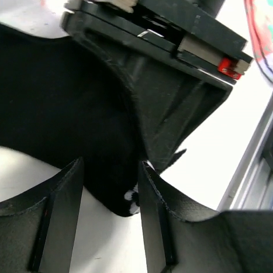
Estimate the distance between the camera and the black sock @ (4, 96). (in centimeters) Leave out the unit.
13.7

quick q: pixel (162, 143) farther from cam than pixel (220, 170)?
no

is the camera less than 9 cm away from pixel (192, 233)
yes

I'm trying to tell which is farther from the camera, pixel (120, 149) or pixel (217, 119).
pixel (217, 119)

